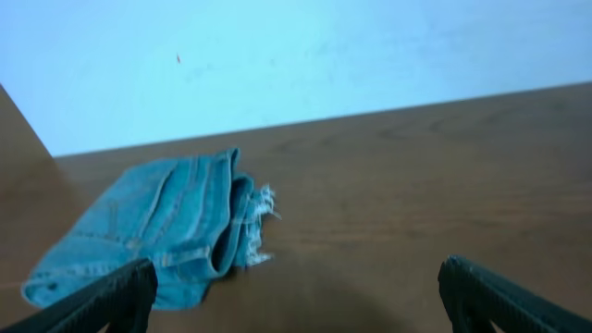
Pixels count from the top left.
How far off is the denim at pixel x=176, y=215 from the hand's fingertips? In centimetres, please. Round it.
Approximately 31 cm.
